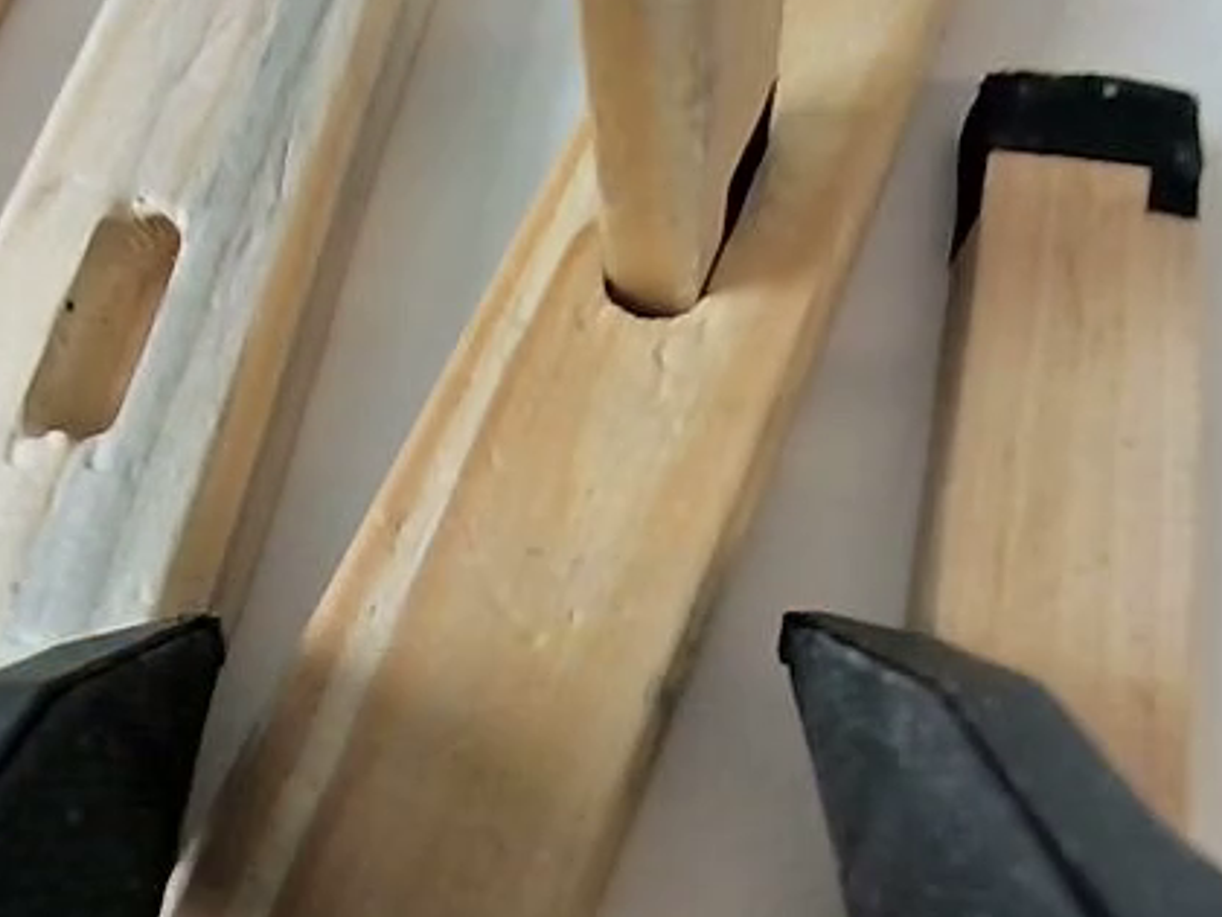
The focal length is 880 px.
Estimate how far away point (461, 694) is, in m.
0.094
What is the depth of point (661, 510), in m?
0.099
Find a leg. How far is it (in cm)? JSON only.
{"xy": [565, 464], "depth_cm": 10.2}
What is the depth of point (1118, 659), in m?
0.095
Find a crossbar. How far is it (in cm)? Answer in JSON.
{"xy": [670, 10], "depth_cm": 7.2}
